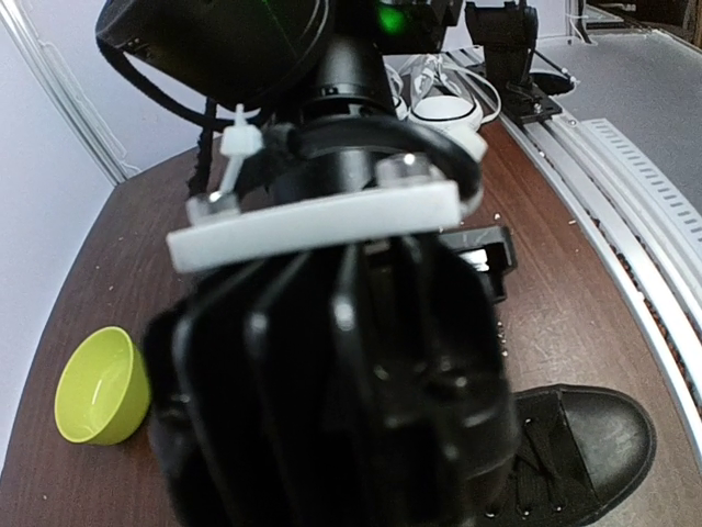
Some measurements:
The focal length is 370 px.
Q: Quick one: the surface at column 599, row 485 or the surface at column 80, row 103, which is farther out from the camera? Tell me briefly.
A: The surface at column 80, row 103.
Q: Quick one: the surface at column 632, row 315 or the surface at column 140, row 446, which is farther out from the camera? Tell me briefly.
A: The surface at column 140, row 446.
Q: Quick one: the surface at column 683, row 281 or the surface at column 573, row 455, which is farther out from the camera? Tell me briefly.
A: The surface at column 683, row 281.
Q: How far is the surface at column 622, row 426 from where the picture was taken, in metres? Tell me briefly.
A: 0.148 m from the camera.
